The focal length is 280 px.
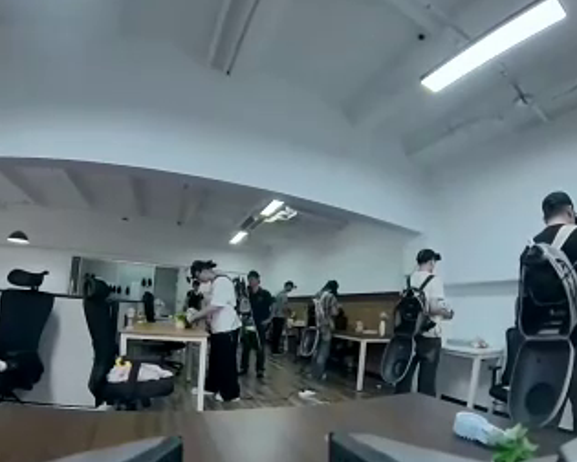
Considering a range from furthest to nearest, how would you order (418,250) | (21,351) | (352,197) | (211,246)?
(211,246)
(418,250)
(352,197)
(21,351)

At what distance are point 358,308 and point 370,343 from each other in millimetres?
651

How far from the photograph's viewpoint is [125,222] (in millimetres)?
4821

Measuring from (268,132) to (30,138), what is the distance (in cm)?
223.2

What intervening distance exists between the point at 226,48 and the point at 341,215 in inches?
83.44

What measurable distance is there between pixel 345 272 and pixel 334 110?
9.495ft

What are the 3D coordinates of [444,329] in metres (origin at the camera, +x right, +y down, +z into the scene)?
(2.005, 1.144, 3.157)

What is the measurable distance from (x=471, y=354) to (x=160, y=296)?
4991 mm

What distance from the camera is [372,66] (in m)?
2.766

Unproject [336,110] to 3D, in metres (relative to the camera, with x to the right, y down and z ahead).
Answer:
(0.573, -1.438, 3.331)

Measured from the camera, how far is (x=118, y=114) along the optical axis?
225.3 cm

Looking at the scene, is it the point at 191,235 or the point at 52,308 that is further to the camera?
the point at 191,235

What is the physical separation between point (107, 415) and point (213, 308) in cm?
228.7

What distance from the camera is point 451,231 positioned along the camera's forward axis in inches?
130.08

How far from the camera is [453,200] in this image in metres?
3.362

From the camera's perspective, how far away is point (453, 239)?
128.70 inches

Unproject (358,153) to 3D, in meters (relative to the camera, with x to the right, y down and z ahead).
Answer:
(0.816, -0.927, 3.319)

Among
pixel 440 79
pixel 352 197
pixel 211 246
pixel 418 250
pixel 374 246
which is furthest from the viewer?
pixel 211 246

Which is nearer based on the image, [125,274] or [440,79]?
[440,79]

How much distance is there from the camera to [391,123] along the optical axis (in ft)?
11.339

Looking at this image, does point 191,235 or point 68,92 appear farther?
point 191,235

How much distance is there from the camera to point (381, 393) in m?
3.168

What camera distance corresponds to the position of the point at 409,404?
26.57 inches
